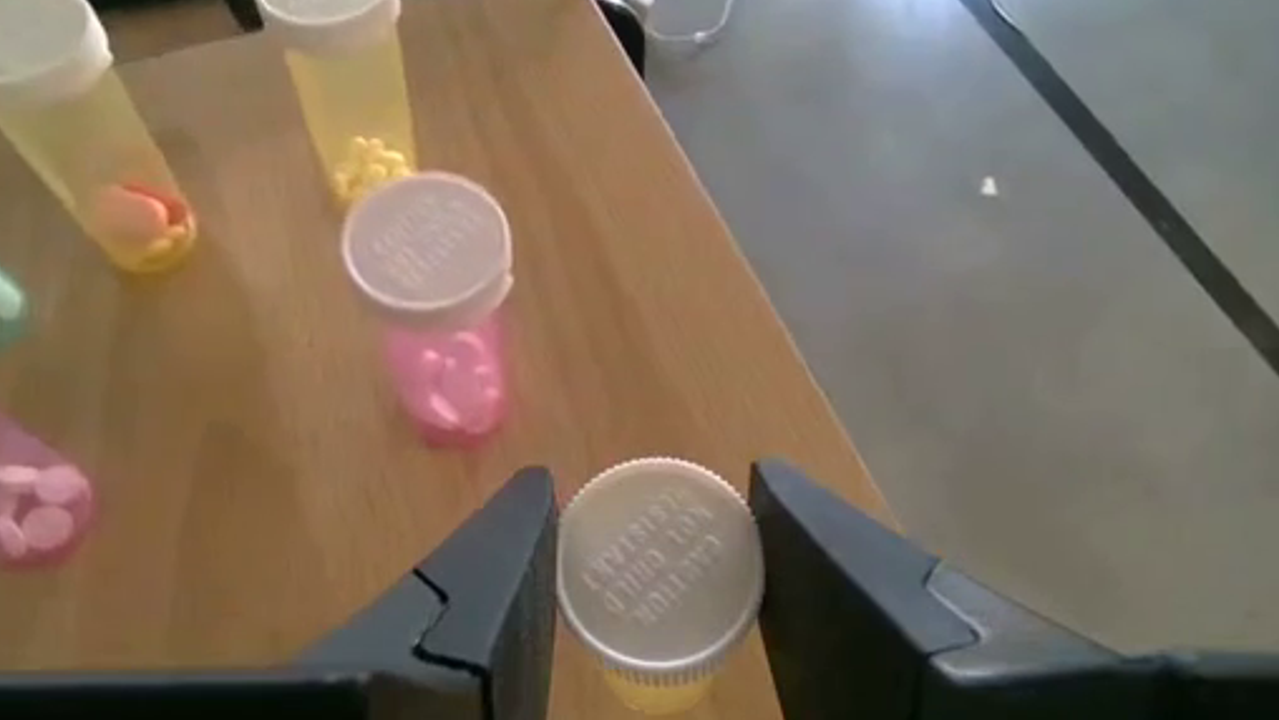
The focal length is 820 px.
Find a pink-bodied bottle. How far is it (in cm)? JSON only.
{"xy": [426, 242], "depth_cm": 12.6}
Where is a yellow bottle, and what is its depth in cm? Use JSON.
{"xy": [18, 39], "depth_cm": 14.1}
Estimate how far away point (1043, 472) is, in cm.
125.7
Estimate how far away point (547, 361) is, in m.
0.186
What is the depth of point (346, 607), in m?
0.159
